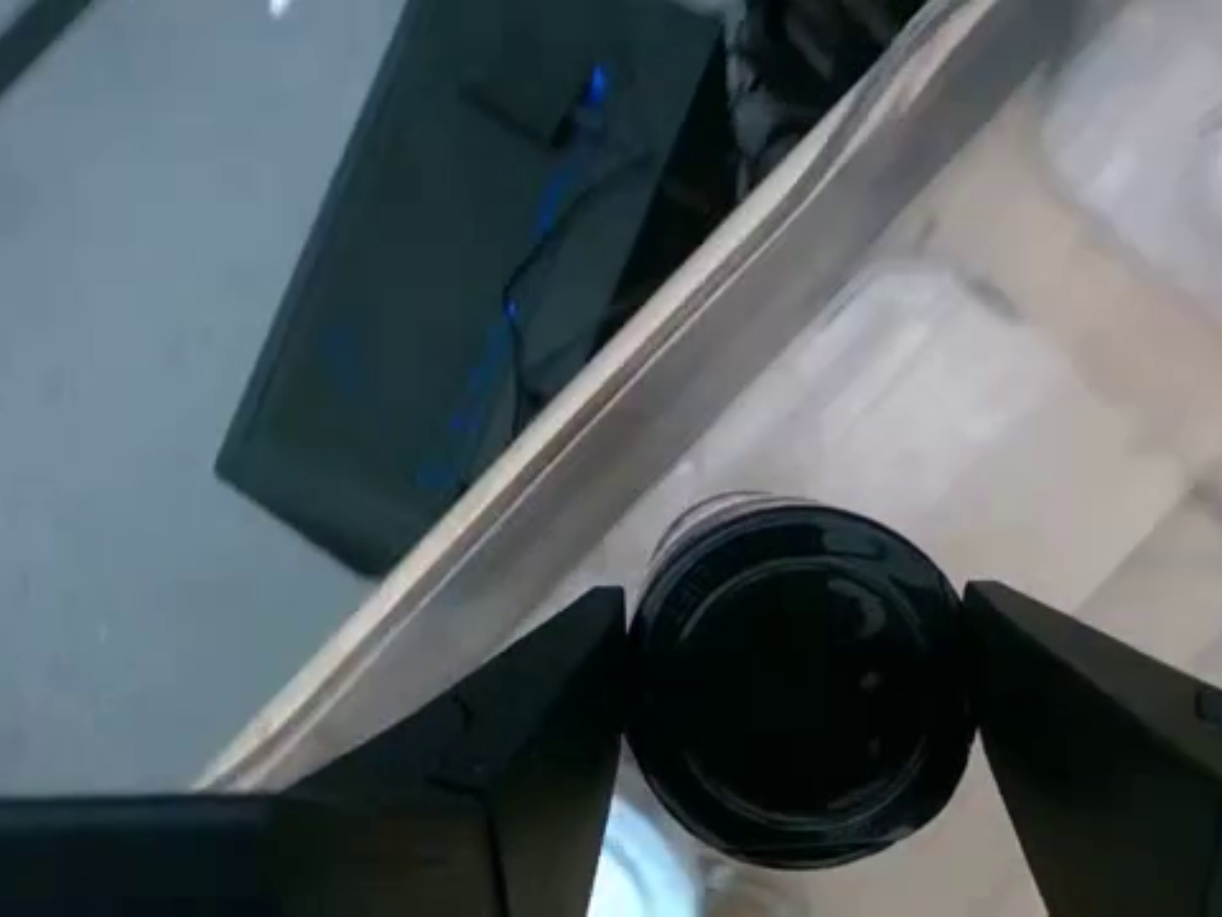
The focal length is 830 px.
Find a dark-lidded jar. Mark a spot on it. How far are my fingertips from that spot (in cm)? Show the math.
Where the fingertips would meet: pixel (788, 611), depth ≈ 11.0 cm
Dark-lidded jar: pixel (795, 689), depth ≈ 9.9 cm
Forward = object depth - fingertip depth = 9.9 - 11.0 = -1.1 cm
Right of the fingertips ≈ 0.0 cm
Down from the fingertips ≈ 0.8 cm
Distance = √(forward² + right² + down²) = √((-1.1)² + 0.0² + 0.8²) = 1.4 cm
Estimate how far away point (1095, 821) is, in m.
0.074
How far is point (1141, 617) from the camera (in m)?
0.222
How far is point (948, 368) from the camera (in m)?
0.228
